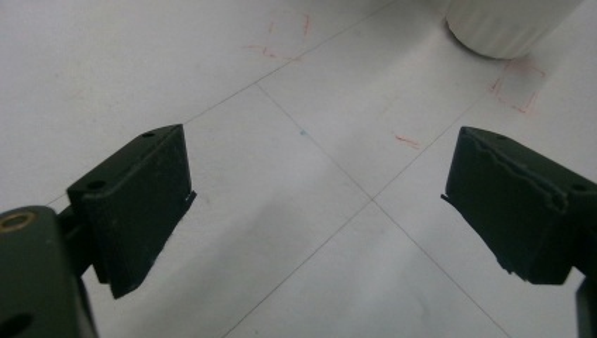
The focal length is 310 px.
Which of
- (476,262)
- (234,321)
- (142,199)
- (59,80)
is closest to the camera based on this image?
(142,199)

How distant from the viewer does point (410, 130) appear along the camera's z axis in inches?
6.78

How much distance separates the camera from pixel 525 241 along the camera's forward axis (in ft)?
0.23

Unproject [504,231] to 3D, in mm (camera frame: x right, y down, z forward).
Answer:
(51, 15, 75)

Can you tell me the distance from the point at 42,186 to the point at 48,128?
3.2cm

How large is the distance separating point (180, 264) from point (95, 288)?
0.03 meters

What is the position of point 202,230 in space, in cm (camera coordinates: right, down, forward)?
(-4.3, 2.7, 13.6)

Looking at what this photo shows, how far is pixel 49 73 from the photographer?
0.540 feet

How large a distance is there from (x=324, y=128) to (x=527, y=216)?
0.11 meters

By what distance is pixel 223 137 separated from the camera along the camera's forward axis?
0.520 feet

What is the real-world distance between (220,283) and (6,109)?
0.461 ft

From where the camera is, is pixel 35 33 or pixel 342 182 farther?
pixel 35 33

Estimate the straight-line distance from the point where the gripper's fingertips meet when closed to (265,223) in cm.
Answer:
4.9

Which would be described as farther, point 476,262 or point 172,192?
point 476,262

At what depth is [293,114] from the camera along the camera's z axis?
169mm

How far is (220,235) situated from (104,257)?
0.237ft

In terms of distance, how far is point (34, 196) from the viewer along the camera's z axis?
13.5 centimetres

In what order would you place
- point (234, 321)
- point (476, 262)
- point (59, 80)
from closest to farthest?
point (234, 321), point (476, 262), point (59, 80)

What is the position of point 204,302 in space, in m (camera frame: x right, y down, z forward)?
(-0.038, 0.054, 0.124)

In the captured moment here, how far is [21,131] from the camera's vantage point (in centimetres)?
14.8

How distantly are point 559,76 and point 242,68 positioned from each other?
8.20 inches

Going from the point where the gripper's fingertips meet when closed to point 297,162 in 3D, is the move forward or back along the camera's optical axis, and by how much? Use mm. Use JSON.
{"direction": "forward", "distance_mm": 49}

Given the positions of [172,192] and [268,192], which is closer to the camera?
[172,192]

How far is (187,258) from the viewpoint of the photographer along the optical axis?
0.428 ft

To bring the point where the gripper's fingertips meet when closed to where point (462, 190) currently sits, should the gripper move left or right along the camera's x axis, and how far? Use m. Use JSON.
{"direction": "right", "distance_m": 0.044}

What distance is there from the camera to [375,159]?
0.530 ft

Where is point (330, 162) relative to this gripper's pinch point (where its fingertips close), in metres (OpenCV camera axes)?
(0.012, 0.001, 0.051)
